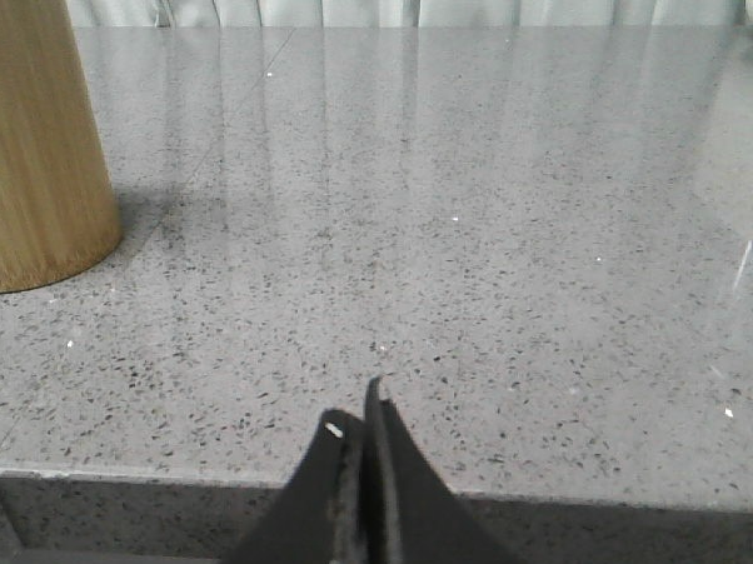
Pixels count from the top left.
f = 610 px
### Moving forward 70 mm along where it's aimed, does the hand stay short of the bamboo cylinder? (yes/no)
Yes.

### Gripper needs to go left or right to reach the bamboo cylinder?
Left.

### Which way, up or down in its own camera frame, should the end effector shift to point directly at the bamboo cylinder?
Up.

